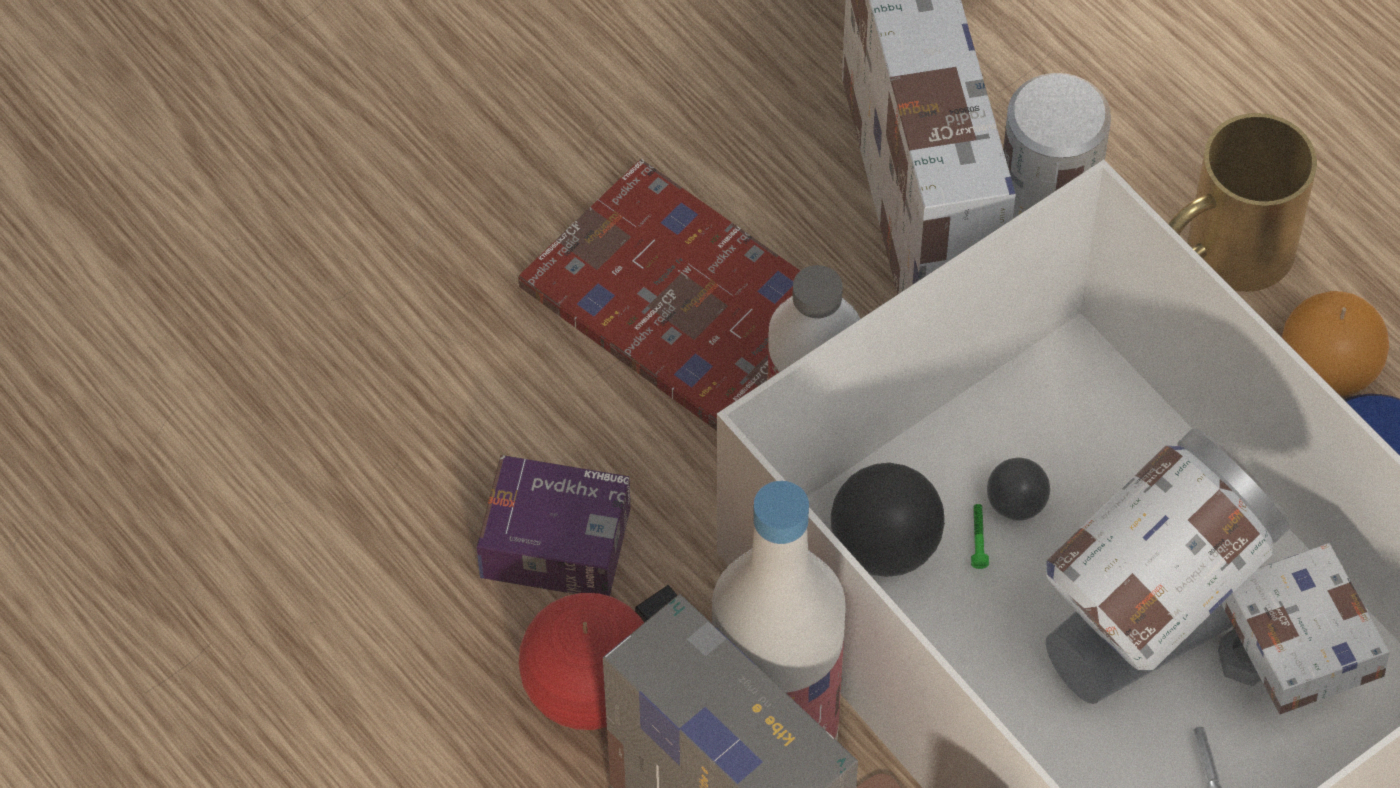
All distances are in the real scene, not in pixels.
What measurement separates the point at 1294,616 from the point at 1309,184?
0.307 m

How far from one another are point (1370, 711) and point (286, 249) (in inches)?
30.16

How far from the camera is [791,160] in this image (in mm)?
2496

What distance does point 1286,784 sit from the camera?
225.2 cm

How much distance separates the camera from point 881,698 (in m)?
2.228

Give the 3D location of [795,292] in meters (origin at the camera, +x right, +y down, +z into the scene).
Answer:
(0.058, -0.061, 2.241)

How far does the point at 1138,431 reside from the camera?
2.381 metres

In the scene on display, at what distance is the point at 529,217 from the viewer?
2473 mm

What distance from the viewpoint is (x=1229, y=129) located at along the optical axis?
2393 millimetres

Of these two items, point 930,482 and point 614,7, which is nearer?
point 930,482

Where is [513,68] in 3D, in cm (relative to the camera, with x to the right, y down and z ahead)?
(-12.7, -22.2, 253.7)

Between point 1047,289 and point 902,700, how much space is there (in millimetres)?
316

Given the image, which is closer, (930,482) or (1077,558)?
(1077,558)

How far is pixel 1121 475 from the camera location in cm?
236.5

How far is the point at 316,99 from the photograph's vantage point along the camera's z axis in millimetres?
2524

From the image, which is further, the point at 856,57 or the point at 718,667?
the point at 856,57

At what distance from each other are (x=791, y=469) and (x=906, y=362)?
98 mm
